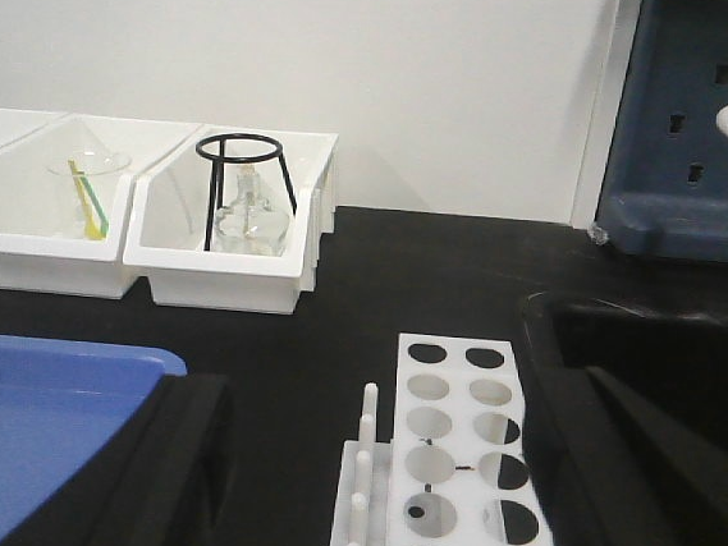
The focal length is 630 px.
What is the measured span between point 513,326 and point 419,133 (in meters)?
0.295

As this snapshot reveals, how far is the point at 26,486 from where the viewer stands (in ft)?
1.323

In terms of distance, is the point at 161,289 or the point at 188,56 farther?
the point at 188,56

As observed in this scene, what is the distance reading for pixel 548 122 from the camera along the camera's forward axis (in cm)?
74.3

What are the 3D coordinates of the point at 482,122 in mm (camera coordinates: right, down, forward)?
(143, -182, 752)

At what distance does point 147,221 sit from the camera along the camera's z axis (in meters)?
0.563

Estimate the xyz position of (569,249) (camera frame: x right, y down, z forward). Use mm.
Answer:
(239, -27, 727)

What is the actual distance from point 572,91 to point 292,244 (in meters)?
0.400

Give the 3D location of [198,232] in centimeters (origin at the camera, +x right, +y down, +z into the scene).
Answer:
(-17.2, -4.3, 66.4)

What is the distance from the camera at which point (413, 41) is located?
71.7cm

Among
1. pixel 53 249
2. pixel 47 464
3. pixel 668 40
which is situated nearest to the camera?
pixel 47 464

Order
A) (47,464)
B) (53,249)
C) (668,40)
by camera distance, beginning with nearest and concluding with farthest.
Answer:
(47,464) < (53,249) < (668,40)

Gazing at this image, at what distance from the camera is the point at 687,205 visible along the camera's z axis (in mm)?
724

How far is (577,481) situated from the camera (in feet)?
0.276

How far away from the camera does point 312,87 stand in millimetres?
756

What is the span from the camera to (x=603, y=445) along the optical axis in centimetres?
9.1

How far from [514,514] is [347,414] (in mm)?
208

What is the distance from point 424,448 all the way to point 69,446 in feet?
0.849

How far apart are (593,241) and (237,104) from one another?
0.462 meters

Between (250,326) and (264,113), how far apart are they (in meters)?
0.323

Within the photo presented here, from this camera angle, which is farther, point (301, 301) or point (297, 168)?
point (297, 168)

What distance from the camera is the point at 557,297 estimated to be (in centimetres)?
63.2

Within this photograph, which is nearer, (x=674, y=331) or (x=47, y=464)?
(x=47, y=464)
